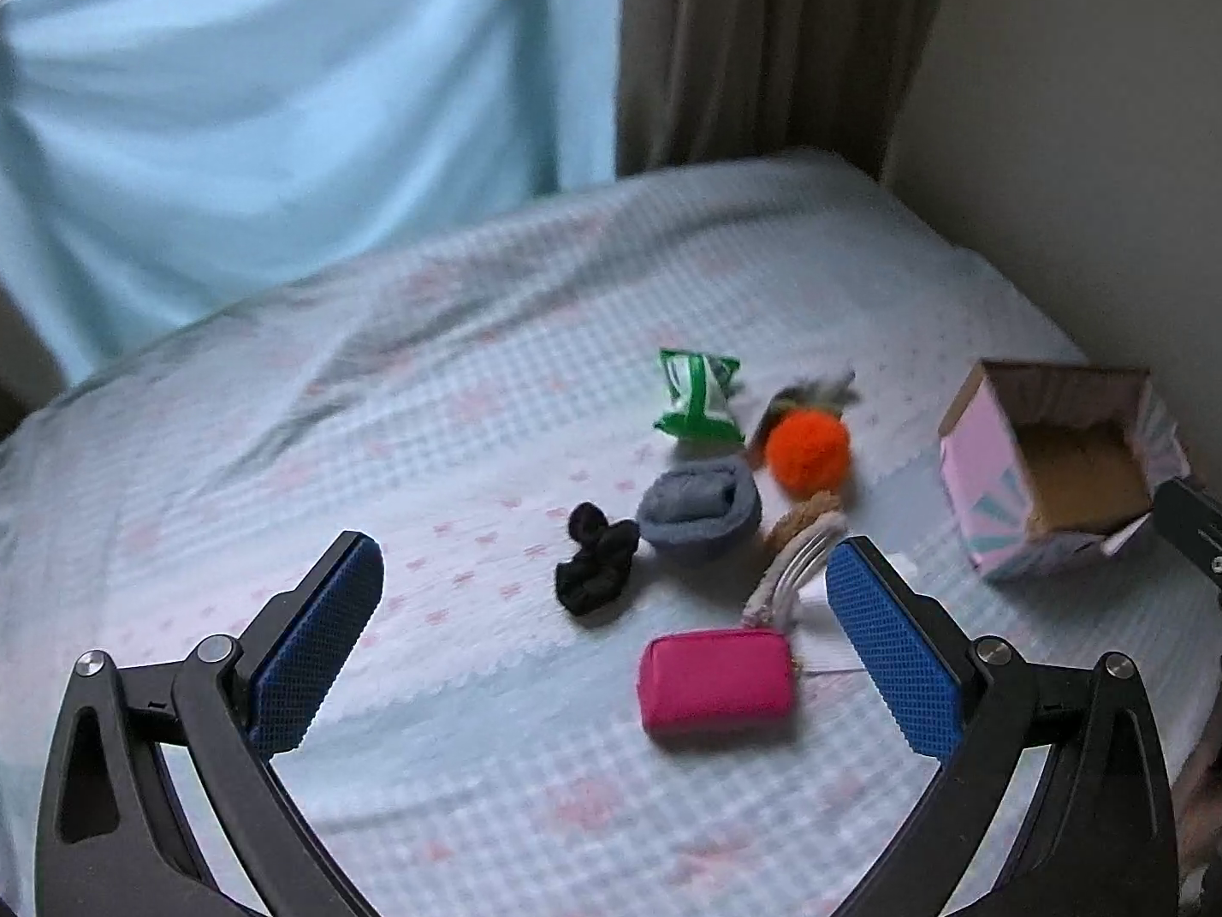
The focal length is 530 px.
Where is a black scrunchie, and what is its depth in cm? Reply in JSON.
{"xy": [596, 572], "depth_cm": 36.3}
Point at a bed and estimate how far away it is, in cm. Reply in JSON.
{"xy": [179, 515], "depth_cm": 39.1}
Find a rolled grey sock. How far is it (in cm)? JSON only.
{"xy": [696, 510], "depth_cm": 34.8}
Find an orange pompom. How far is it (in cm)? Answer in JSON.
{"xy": [808, 449], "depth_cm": 40.6}
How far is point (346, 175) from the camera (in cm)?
68.4
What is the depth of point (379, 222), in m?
0.767
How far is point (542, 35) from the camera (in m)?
0.665
